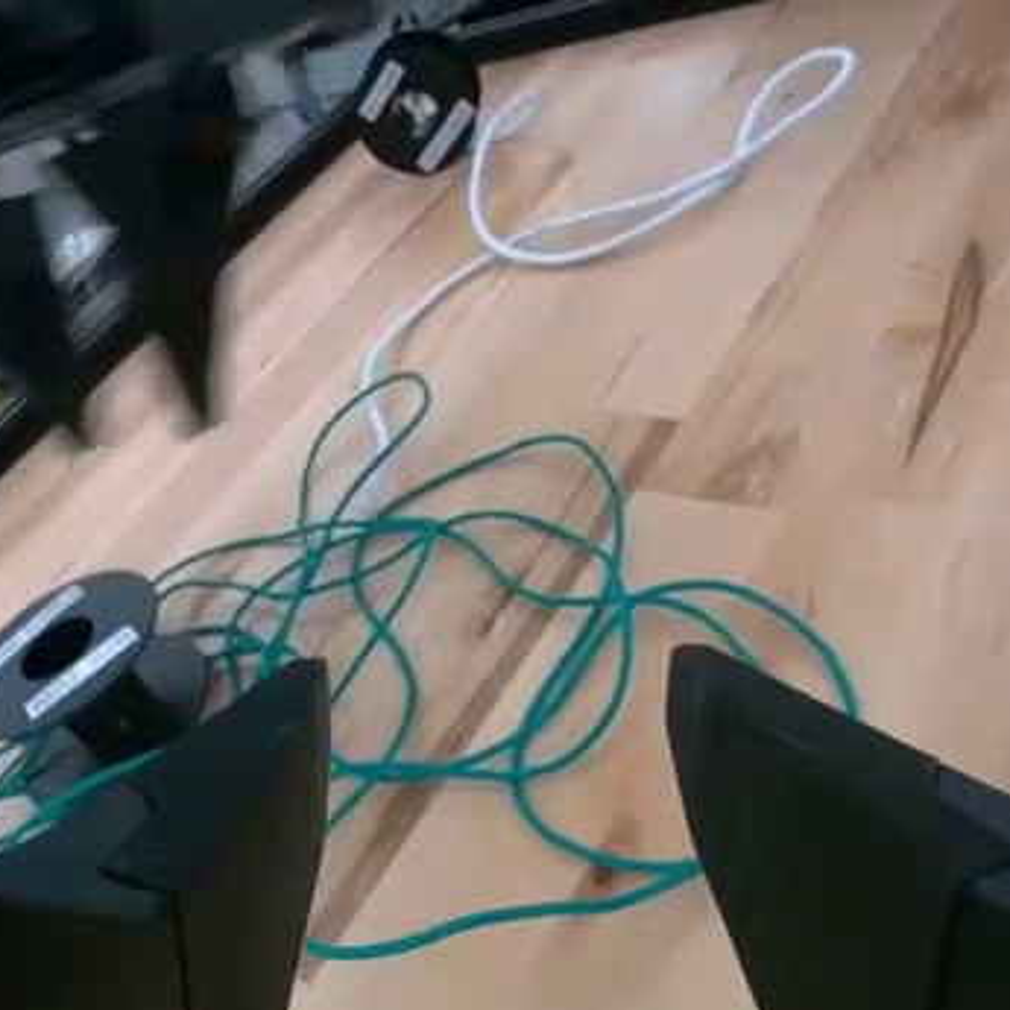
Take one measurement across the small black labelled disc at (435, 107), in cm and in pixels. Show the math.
True size: about 6.3 cm
Edge pixels: (364, 84), (475, 121)
Size in pixels = sqrt((475 - 364)^2 + (121 - 84)^2) = 117 px
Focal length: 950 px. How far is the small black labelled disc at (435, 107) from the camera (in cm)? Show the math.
Depth = focal length * true size / size in pixels = 950 * 6.3 / 117 = 51.2 cm
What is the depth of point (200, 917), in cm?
6.6
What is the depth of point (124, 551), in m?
0.395
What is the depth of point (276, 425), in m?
0.413
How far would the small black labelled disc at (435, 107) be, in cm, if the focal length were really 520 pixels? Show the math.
Depth = focal length * true size / size in pixels = 520 * 6.3 / 117 = 28.0 cm
